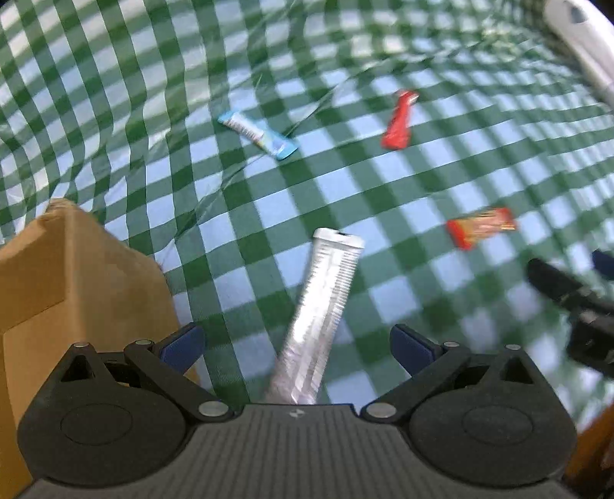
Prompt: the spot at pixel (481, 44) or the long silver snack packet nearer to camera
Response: the long silver snack packet

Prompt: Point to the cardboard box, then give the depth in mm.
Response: (77, 288), 113 mm

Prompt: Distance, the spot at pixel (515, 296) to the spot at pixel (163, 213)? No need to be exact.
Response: 340 mm

